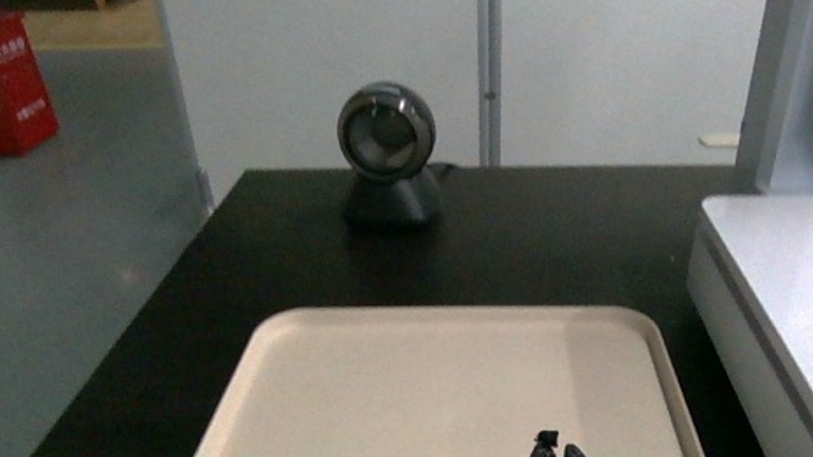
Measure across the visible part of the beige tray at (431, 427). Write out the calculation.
True size ≈ 30.1 cm
Edges: (209, 427), (692, 427)
Size in the image = 692 - 209 = 483 px
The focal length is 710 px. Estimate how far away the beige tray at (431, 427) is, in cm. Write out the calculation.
Depth = focal length * true size / size in the image = 710 * 30.1 / 483 = 44.2 cm
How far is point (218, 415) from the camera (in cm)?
45.0
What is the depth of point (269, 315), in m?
0.573
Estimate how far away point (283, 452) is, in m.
0.440
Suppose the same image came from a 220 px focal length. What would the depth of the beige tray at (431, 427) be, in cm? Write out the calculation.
Depth = focal length * true size / size in the image = 220 * 30.1 / 483 = 13.7 cm
